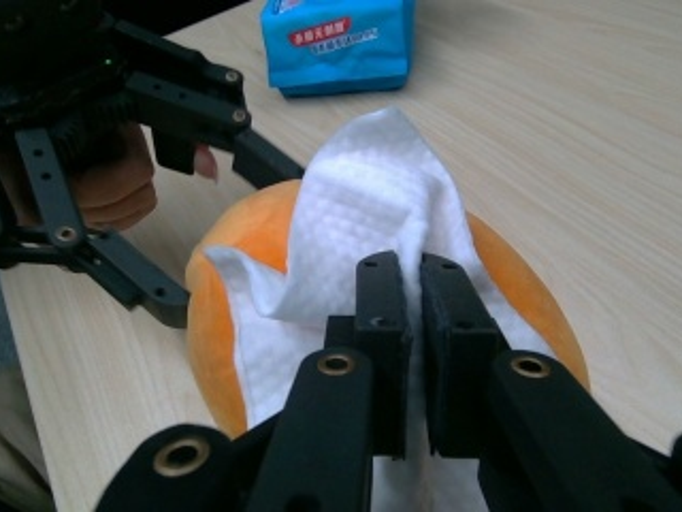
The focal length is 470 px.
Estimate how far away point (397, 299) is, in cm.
8.2
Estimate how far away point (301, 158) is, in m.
0.331
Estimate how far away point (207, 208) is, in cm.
31.2
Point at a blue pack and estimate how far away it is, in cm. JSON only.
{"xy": [339, 41], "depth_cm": 34.3}
